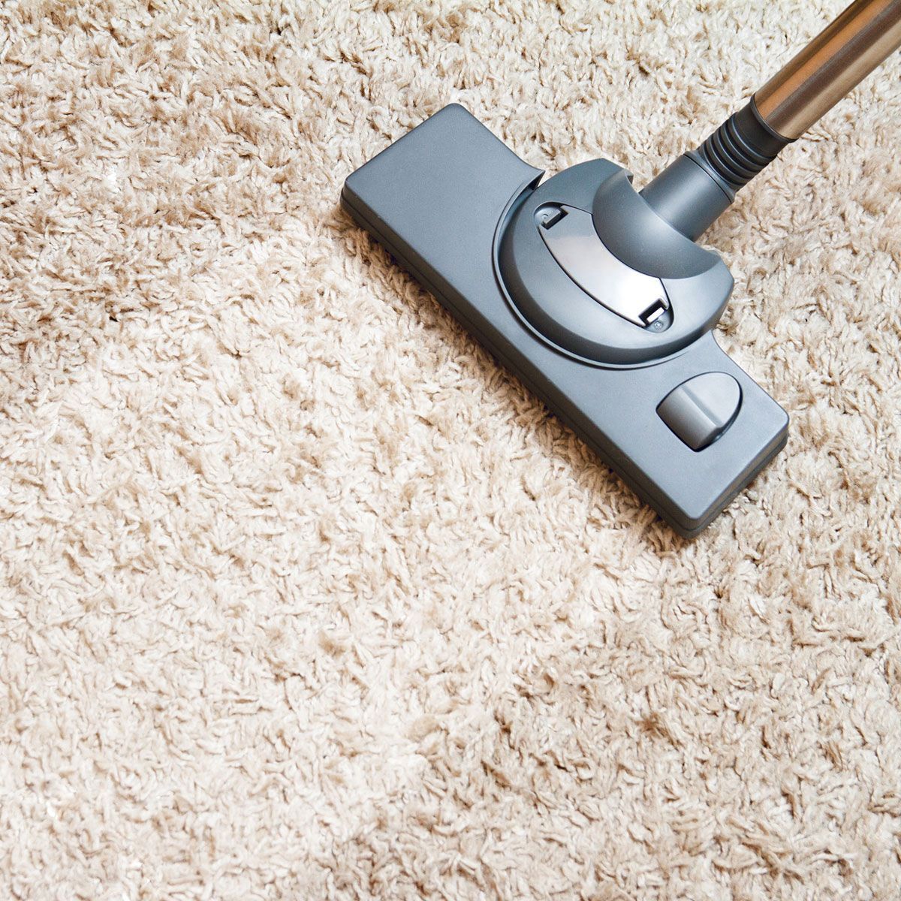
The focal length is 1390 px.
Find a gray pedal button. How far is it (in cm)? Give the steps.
Location: (702, 408)
Edge pixels: (671, 429), (737, 383)
Span in pixels = √((737 − 671)² + (429 − 383)²) = 80 px
Physical span ≈ 4.5 cm
Distance = focal length × physical span ÷ span in pixels = 1390 × 4.5 ÷ 80 = 78.2 cm
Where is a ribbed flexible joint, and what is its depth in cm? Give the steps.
Location: (712, 173)
Edge pixels: (662, 218), (769, 126)
Span in pixels = √((769 − 662)² + (218 − 126)²) = 141 px
Physical span ≈ 8.0 cm
Distance = focal length × physical span ÷ span in pixels = 1390 × 8.0 ÷ 141 = 78.9 cm
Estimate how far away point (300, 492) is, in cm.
79.8
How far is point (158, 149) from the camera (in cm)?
84.9
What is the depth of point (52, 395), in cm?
80.3
